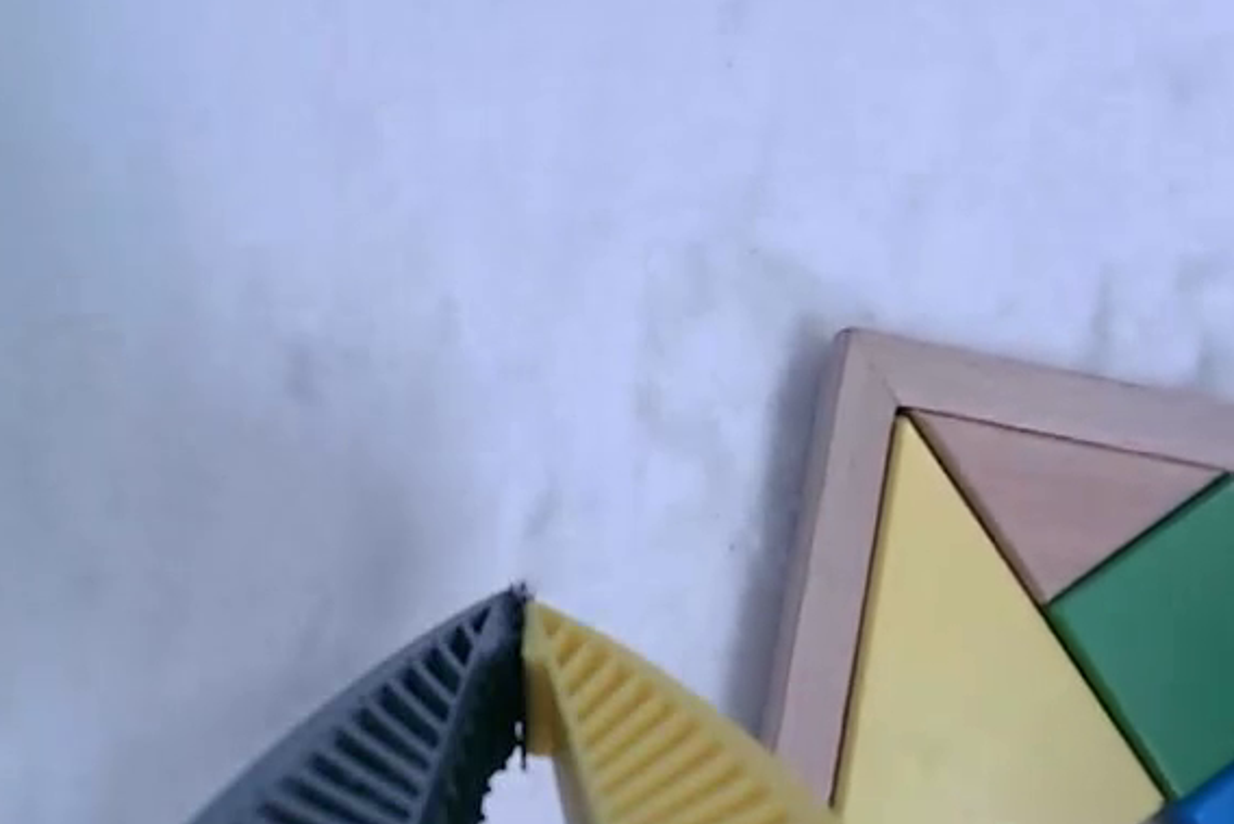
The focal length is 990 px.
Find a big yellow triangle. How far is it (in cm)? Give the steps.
Pixel: (991, 777)
Edges: (846, 745), (1039, 615)
Size in pixels = √((1039 − 846)² + (745 − 615)²) = 233 px
Physical size ≈ 3.1 cm
Depth = focal length × physical size / size in pixels = 990 × 3.1 / 233 = 13.2 cm
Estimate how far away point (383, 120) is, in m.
0.135
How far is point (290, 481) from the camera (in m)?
0.135
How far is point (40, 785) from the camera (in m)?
0.133
